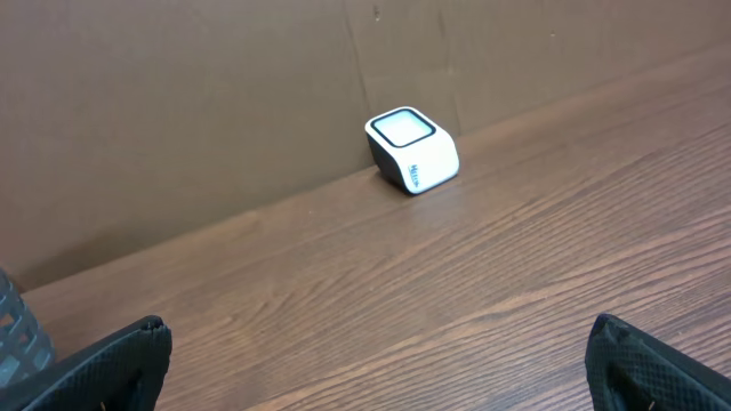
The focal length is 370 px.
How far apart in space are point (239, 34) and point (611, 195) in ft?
1.70

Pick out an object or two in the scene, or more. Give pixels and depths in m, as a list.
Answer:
- brown cardboard wall (171, 114): 0.547 m

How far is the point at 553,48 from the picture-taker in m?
0.64

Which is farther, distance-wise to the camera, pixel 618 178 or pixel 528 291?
pixel 618 178

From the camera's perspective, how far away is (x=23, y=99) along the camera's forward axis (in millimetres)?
499

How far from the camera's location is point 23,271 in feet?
1.95

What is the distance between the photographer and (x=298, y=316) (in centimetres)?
36.7

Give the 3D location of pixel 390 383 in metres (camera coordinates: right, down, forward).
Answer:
(0.017, 0.133, 0.278)

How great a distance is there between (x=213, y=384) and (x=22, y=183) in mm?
474

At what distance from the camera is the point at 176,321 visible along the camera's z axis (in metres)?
0.41

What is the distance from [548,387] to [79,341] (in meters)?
0.49

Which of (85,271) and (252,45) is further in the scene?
(85,271)

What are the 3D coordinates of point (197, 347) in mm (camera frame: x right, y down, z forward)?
(-169, 141, 367)

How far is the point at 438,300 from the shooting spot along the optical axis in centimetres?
33.6

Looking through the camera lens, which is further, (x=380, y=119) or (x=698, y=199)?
(x=380, y=119)

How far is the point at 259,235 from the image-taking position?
0.53 m

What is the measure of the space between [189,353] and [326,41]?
448mm

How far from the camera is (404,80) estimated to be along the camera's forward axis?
600 mm
